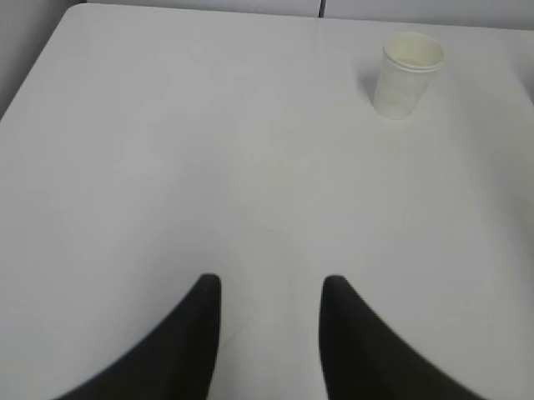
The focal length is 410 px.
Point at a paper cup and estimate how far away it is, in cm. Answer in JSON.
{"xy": [425, 50], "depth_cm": 50.2}
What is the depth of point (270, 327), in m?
0.343
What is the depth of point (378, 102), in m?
0.521
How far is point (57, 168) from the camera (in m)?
0.438
